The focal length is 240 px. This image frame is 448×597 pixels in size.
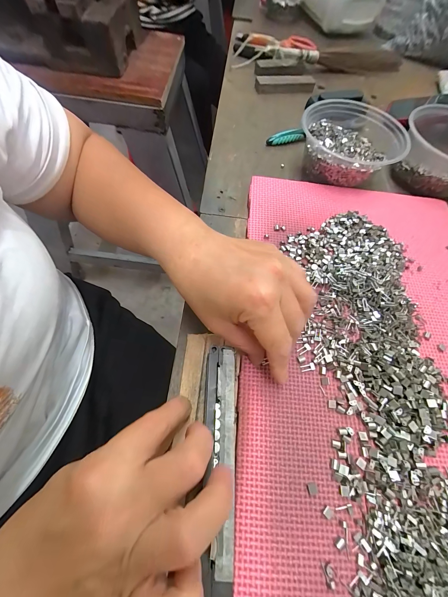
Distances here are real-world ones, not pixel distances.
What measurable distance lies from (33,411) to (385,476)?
0.968 ft

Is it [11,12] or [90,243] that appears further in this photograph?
[90,243]

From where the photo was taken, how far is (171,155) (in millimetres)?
585

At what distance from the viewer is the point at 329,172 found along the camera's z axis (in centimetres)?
31.3

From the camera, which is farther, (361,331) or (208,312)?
(361,331)

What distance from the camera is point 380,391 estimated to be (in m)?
0.205

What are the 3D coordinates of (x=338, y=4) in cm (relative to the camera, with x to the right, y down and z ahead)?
(26.3, -67.9, 56.3)

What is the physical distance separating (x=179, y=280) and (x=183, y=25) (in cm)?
100.8

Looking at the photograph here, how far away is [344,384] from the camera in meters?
0.209

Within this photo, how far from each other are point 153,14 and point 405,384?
1.123 meters

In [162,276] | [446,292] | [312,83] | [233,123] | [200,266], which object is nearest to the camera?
[200,266]

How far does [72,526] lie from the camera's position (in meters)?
0.113

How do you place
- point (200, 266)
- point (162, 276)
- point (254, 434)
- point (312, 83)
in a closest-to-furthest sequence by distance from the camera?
point (200, 266), point (254, 434), point (312, 83), point (162, 276)

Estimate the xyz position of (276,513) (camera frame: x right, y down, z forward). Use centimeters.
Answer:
(3.6, 14.9, 16.9)

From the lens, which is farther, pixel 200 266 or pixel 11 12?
pixel 11 12

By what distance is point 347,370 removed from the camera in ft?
0.701

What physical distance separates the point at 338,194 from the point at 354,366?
0.224 meters

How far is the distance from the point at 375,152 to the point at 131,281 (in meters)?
0.906

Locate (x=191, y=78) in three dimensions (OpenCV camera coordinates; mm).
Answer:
(-109, -734, 814)

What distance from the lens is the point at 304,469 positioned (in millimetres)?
182

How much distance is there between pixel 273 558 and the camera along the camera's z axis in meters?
0.158

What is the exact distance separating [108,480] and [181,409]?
6.3cm

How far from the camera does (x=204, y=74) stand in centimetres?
77.0
